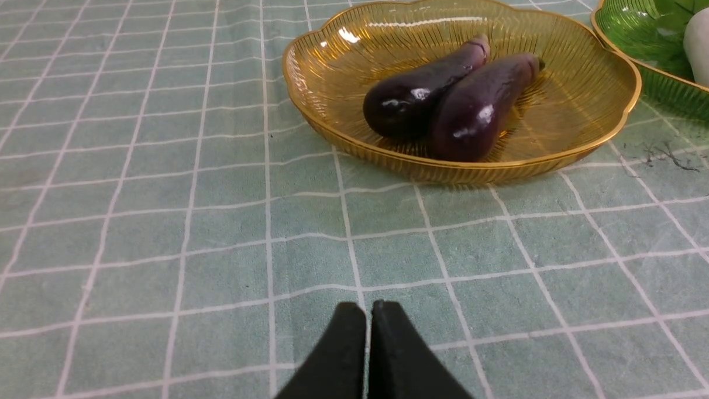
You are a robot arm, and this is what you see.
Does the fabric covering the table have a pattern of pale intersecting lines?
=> Yes, it does.
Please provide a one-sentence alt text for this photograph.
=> Two eggplants rest in an amber dish on a checked tablecloth, with a robotic gripper in the foreground.
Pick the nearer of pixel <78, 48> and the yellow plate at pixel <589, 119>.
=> yellow plate at pixel <589, 119>
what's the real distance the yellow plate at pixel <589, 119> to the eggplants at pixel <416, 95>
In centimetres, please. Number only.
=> 13.3
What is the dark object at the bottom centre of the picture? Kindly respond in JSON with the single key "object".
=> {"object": "gripper"}
